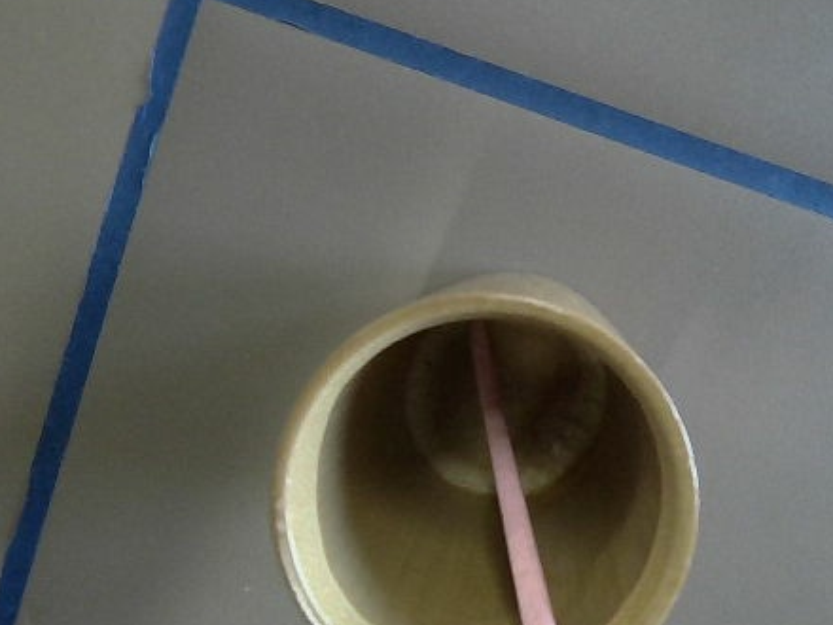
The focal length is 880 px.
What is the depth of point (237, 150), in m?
0.290
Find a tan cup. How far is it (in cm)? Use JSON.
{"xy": [425, 482], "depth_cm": 27.3}
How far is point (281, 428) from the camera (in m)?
0.300
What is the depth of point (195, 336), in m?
0.297
